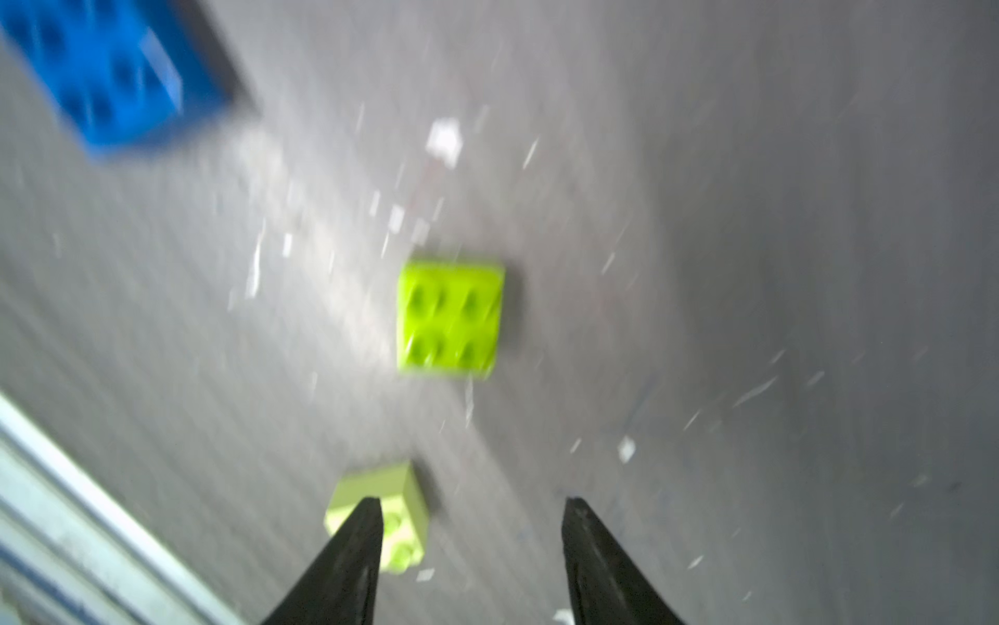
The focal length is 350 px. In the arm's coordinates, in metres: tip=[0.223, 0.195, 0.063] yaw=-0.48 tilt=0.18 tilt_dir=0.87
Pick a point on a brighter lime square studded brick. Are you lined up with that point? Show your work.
Brighter lime square studded brick: pixel (449, 294)
Where the gripper would land: (482, 406)
Offset right in the picture ~ -0.012 m
Offset up in the picture ~ 0.050 m
Picture right, in the arm's axes = (cos(yaw), sin(yaw)) = (cos(-0.48), sin(-0.48)) = (0.887, -0.462)
Picture up, in the arm's axes = (-sin(yaw), cos(yaw)) = (0.462, 0.887)
Move = offset right * picture right + offset up * picture up = -0.012 * (0.887, -0.462) + 0.050 * (0.462, 0.887) = (0.012, 0.050) m
New position = tip + move = (0.223, 0.195) + (0.012, 0.050) = (0.235, 0.245) m
Length of the move = sqrt(0.012**2 + 0.050**2) = 0.051 m
Lined up (within 0.02 m)? 0.051 >= 0.02, so no
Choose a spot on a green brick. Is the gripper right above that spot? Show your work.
Green brick: pixel (393, 485)
Where the gripper would land: (482, 406)
Offset right in the picture ~ -0.038 m
Offset up in the picture ~ -0.030 m
Picture right, in the arm's axes = (cos(yaw), sin(yaw)) = (cos(-0.48), sin(-0.48)) = (0.887, -0.462)
Picture up, in the arm's axes = (-sin(yaw), cos(yaw)) = (0.462, 0.887)
Move = offset right * picture right + offset up * picture up = -0.038 * (0.887, -0.462) + (-0.030) * (0.462, 0.887) = (-0.048, -0.009) m
New position = tip + move = (0.223, 0.195) + (-0.048, -0.009) = (0.175, 0.186) m
Length of the move = sqrt((-0.048)**2 + (-0.009)**2) = 0.049 m
Lined up (within 0.02 m)? 0.049 >= 0.02, so no
